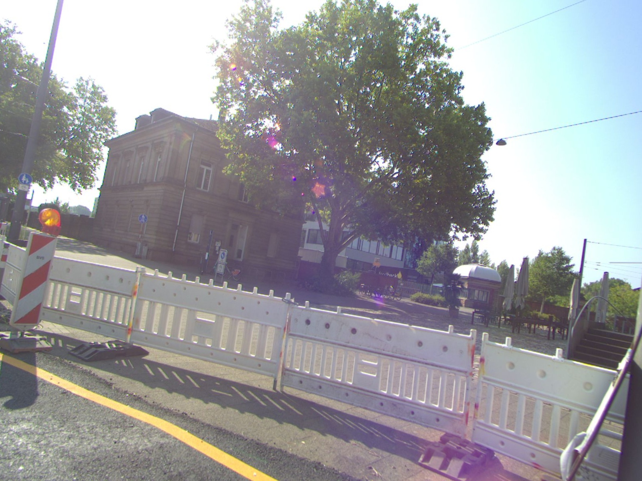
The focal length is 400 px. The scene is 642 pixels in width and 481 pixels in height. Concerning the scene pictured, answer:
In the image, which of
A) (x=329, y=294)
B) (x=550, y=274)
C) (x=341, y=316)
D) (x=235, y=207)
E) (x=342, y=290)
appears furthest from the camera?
(x=550, y=274)

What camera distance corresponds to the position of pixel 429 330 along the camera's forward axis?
1323 centimetres

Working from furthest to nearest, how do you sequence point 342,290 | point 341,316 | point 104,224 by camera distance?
point 104,224
point 342,290
point 341,316

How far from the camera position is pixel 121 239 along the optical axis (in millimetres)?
32998

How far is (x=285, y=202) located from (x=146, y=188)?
1415 centimetres

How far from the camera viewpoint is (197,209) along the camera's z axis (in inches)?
1168

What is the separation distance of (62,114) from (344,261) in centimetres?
3079

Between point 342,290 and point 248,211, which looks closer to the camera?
point 342,290

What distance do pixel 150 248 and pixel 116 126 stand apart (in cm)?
2057

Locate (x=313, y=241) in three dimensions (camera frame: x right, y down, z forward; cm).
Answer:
(-134, 14, 6901)

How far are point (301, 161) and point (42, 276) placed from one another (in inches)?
728

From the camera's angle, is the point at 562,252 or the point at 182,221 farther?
the point at 562,252

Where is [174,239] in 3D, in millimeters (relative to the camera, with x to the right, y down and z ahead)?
(-10442, -80, 28656)

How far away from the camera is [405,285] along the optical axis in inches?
1754

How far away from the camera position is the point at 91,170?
44363 millimetres

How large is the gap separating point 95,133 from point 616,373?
44888 mm

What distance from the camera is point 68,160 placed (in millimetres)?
43783

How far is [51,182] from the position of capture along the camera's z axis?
5274 centimetres

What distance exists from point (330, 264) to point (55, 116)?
31398mm

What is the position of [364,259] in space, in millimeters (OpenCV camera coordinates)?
(7147, 3006, 64540)

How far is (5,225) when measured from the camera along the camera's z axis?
22.2 m

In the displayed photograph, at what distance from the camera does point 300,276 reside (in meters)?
37.4

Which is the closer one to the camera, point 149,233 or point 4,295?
point 4,295
